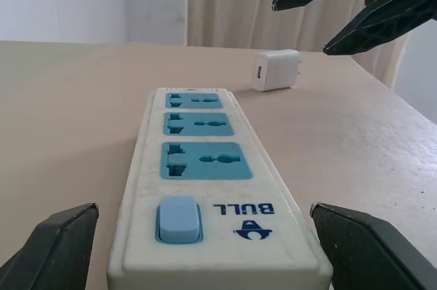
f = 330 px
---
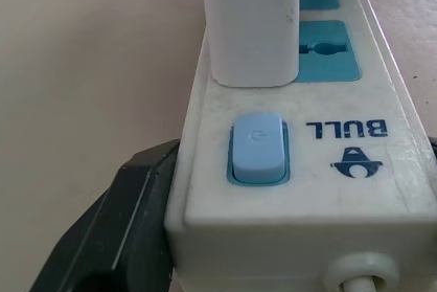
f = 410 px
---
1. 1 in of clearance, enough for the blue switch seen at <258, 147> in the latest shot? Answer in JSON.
{"value": true}
